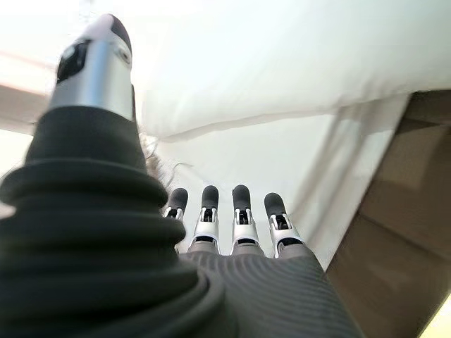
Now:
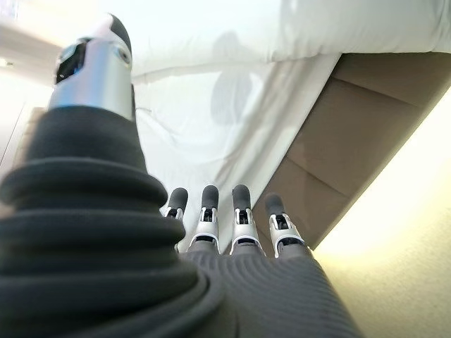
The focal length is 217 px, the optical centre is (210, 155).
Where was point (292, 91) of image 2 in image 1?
[360, 136]
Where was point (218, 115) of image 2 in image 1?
[272, 167]
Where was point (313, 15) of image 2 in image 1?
[384, 59]
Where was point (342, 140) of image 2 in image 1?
[436, 190]
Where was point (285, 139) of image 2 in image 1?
[357, 190]
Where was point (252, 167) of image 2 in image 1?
[320, 225]
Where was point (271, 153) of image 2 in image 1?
[342, 207]
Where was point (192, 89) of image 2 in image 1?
[239, 141]
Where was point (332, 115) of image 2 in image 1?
[415, 161]
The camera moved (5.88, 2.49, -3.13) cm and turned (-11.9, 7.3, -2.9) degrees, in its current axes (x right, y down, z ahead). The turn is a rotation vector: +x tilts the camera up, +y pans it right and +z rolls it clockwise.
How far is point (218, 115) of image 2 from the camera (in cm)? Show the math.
Match in image 1: (272, 167)
Lens distortion: small
With the camera's turn undone = (272, 167) rotated by (11.9, -7.3, 2.9) degrees = (244, 124)
Shift in x = 244 - 218 = 26 px
Pixels from centre = 244 - 210 = 34 px
Depth = (focal length * move right - pixels from centre * move ahead) / shift = (217 * 5.88 - 34 * (-3.13)) / 26 = (1275.96 - (-106.42)) / 26 = 1382.38 / 26 = 53.2 cm
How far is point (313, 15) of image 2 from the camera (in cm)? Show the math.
Match in image 1: (384, 59)
Lens distortion: too large to triangulate
Depth: about 35.8 cm
